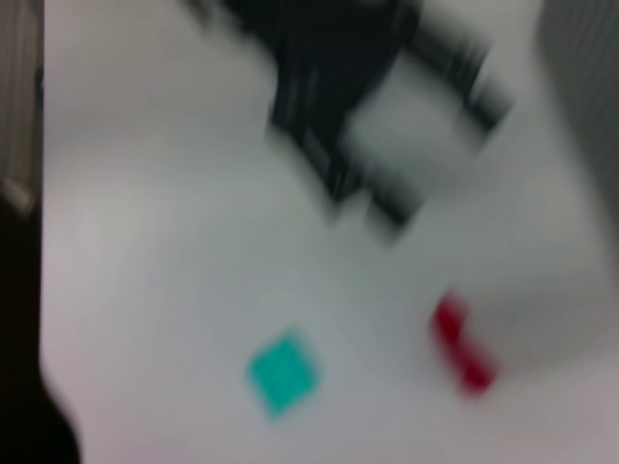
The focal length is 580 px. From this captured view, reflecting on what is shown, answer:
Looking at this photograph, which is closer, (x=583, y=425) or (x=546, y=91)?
(x=583, y=425)

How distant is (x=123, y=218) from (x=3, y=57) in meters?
1.348

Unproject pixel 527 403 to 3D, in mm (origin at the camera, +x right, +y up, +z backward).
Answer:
(112, -89, -311)

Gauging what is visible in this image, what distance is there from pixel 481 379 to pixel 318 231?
0.420 feet

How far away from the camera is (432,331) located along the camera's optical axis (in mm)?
330

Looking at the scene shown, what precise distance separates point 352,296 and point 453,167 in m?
0.107

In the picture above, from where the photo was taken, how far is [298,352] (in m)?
0.330

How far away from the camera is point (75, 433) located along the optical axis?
12.75 inches

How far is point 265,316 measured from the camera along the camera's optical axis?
1.127ft

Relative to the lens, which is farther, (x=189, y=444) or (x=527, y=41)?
(x=527, y=41)

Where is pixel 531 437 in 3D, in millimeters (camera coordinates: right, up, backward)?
(111, -104, -304)

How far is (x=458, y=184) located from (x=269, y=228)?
0.401 ft

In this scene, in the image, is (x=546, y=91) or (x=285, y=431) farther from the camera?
(x=546, y=91)

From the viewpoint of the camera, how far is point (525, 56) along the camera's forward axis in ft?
1.321

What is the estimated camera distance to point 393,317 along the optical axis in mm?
337

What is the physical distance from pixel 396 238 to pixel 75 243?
0.664 feet

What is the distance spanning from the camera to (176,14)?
0.452 meters

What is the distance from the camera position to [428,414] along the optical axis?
0.313 m

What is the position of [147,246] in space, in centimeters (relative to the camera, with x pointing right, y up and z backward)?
(-10.6, -0.7, -37.0)

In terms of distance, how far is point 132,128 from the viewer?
1.349 feet

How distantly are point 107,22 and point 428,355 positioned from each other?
0.346 m
